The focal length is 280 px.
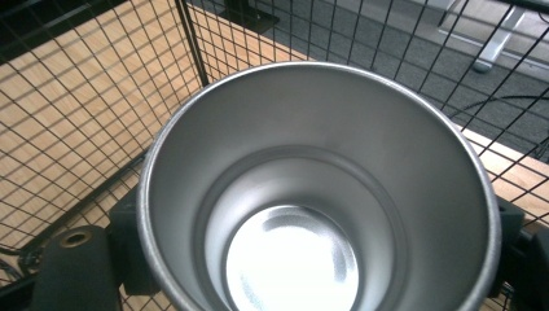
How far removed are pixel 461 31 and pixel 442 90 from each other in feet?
1.641

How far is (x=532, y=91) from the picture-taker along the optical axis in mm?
1153

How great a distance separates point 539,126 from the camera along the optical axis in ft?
3.314

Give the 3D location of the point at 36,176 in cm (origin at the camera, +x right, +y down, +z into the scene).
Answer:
(-21.6, 2.0, 25.5)

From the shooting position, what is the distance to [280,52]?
338 mm

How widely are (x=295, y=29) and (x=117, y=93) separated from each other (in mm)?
1209

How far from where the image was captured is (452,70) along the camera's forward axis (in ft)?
4.042

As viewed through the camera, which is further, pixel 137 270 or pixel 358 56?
pixel 358 56

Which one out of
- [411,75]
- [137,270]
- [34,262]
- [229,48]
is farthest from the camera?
[411,75]

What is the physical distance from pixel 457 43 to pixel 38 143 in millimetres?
1608

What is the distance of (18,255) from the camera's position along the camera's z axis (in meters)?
0.210

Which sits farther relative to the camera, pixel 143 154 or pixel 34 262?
pixel 143 154

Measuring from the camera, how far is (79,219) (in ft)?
0.749

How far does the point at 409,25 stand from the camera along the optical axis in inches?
54.89

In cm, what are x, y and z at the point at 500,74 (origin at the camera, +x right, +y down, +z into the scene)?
(96.7, -34.4, 119.2)

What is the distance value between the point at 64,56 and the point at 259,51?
256 mm

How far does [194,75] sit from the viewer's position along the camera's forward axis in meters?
0.323

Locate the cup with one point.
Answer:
(311, 188)
